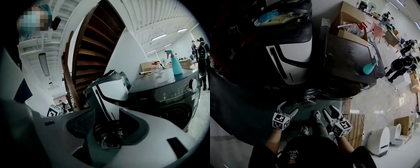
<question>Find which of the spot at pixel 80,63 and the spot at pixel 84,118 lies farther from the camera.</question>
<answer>the spot at pixel 80,63</answer>
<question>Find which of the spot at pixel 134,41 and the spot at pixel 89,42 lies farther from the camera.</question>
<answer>the spot at pixel 134,41</answer>
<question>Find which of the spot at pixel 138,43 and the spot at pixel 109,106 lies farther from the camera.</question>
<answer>the spot at pixel 138,43</answer>
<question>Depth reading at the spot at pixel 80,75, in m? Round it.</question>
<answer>1.32m</answer>
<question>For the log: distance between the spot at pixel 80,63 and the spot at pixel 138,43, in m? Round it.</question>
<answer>1.86m</answer>
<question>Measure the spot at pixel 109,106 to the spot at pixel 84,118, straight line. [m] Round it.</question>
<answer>0.60m</answer>
